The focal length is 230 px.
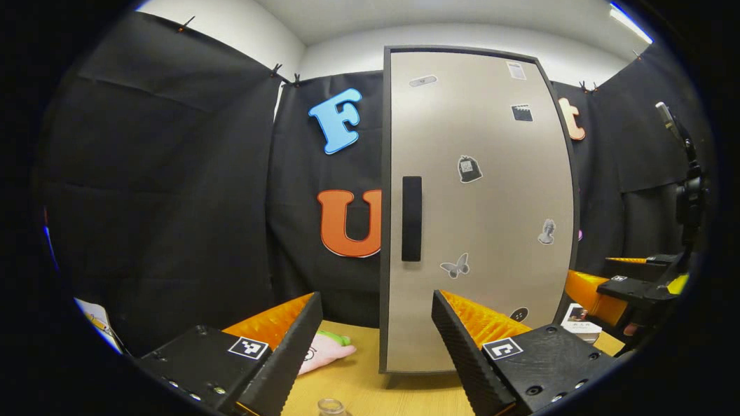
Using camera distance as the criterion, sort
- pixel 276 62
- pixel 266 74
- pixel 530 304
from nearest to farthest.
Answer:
pixel 530 304, pixel 266 74, pixel 276 62

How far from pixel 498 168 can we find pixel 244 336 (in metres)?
0.402

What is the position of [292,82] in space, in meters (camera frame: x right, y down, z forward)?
(-0.427, -0.742, 0.965)

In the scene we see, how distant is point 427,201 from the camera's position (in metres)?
0.352

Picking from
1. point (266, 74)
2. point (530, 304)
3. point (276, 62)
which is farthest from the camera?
point (276, 62)

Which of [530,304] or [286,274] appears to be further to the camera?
[286,274]

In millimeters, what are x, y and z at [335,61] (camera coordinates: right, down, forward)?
(-296, -1288, 1379)

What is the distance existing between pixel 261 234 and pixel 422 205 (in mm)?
748

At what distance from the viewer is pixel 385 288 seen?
0.363 m

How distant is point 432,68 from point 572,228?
457 millimetres

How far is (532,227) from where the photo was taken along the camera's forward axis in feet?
1.024

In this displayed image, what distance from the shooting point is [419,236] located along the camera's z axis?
1.110 ft

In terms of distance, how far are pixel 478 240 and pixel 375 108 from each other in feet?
2.599

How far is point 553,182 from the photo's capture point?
305 millimetres

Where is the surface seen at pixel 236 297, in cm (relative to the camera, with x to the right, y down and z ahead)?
(-54.8, 42.2, 72.8)

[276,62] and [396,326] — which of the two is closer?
[396,326]

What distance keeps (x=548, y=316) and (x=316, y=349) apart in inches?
22.20

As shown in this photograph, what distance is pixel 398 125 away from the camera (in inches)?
14.40

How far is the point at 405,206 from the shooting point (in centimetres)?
34.5

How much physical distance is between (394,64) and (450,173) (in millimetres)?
289

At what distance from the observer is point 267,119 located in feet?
2.830

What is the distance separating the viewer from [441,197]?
34.7cm

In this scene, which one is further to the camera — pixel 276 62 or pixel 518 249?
pixel 276 62
